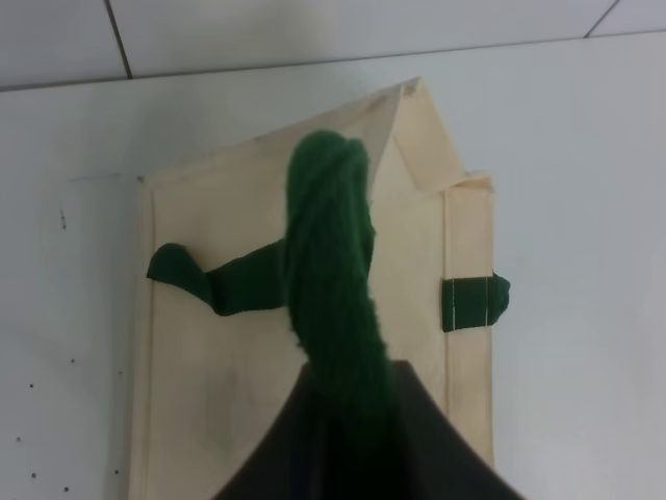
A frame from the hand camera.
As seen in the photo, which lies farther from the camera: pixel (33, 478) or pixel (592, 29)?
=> pixel (592, 29)
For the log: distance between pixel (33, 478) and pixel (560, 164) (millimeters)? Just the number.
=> 469
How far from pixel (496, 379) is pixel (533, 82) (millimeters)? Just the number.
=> 258
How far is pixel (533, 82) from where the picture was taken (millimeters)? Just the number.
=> 553
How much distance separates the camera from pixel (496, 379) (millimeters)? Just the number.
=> 494
